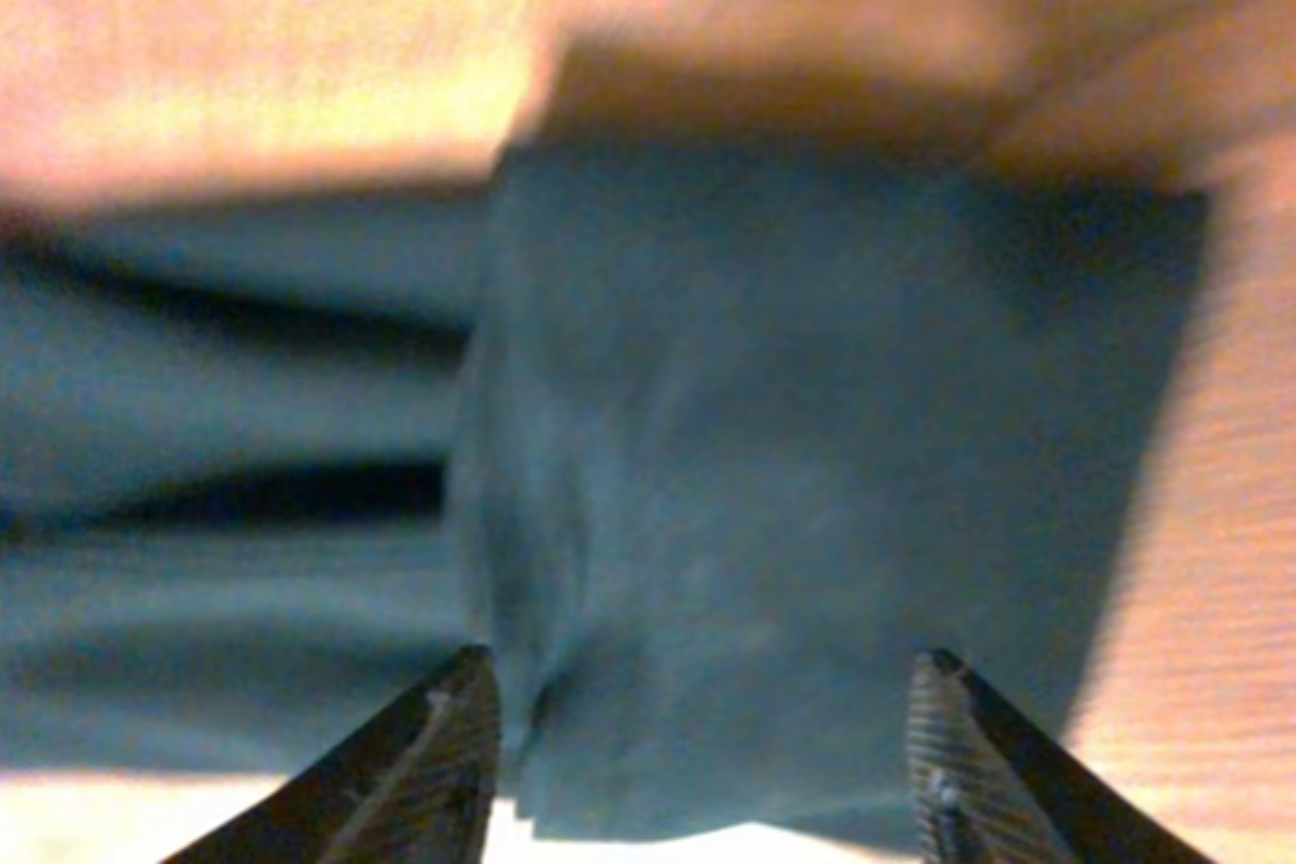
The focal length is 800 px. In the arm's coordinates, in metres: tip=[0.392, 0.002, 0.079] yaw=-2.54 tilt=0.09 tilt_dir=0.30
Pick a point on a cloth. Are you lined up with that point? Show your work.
Cloth: pixel (673, 418)
Where the gripper would land: (745, 422)
Offset right in the image ≈ -0.016 m
Offset up in the image ≈ 0.000 m
Image right, in the arm's axes = (cos(yaw), sin(yaw)) = (cos(-2.54), sin(-2.54)) = (-0.824, -0.566)
Image up, in the arm's axes = (-sin(yaw), cos(yaw)) = (0.566, -0.824)
Move = offset right * image right + offset up * image up = -0.016 * (-0.824, -0.566) + 0.000 * (0.566, -0.824) = (0.013, 0.009) m
Target = tip + move = (0.392, 0.002) + (0.013, 0.009) = (0.405, 0.011) m
Length of the move = sqrt(0.013^2 + 0.009^2) = 0.016 m
Lined up (within 0.02 m)? 0.016 < 0.02, so yes
